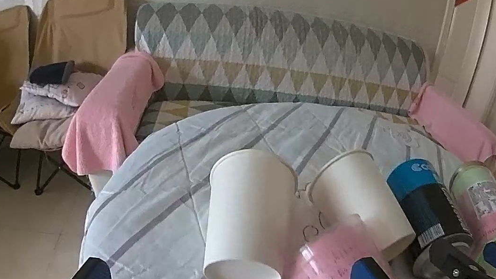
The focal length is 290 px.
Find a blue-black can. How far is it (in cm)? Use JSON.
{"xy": [427, 204], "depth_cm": 21.0}
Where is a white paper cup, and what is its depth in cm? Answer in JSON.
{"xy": [254, 185], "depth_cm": 19.8}
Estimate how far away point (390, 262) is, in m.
0.222
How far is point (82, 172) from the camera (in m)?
0.787
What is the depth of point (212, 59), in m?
1.198
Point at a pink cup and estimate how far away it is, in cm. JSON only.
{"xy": [320, 273], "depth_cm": 16.1}
